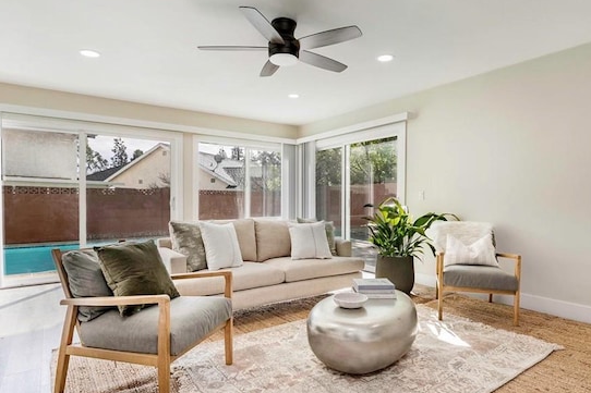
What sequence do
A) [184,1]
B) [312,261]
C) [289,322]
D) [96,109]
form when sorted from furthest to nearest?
[96,109], [312,261], [289,322], [184,1]

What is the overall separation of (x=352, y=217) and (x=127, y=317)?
4191mm

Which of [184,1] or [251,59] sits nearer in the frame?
[184,1]

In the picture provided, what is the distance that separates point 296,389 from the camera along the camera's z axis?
6.44 feet

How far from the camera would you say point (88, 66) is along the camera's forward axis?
385 centimetres

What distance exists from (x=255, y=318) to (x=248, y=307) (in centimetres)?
15

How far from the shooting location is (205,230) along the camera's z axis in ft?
11.2

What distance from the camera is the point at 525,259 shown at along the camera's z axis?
11.3ft

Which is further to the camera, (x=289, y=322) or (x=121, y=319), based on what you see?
(x=289, y=322)

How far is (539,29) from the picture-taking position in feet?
9.20

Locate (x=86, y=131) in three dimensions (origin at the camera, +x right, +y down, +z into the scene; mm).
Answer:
(-2830, -881, 4968)

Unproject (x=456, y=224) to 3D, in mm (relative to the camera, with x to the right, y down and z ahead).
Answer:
(1744, 309, 3697)

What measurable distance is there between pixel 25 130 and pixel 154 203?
1.79 metres

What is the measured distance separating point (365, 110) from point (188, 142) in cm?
283

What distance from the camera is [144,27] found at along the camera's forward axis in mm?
2946

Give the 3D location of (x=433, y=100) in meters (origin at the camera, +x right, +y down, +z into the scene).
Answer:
(1.73, -1.19, 4.34)

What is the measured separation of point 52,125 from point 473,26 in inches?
196

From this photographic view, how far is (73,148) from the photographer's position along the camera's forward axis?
493 centimetres

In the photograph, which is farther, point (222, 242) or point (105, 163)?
point (105, 163)

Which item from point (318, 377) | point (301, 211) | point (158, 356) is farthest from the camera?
point (301, 211)

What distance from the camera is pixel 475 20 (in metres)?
2.68

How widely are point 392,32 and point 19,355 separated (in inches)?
148

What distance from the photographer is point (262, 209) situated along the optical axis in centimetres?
657
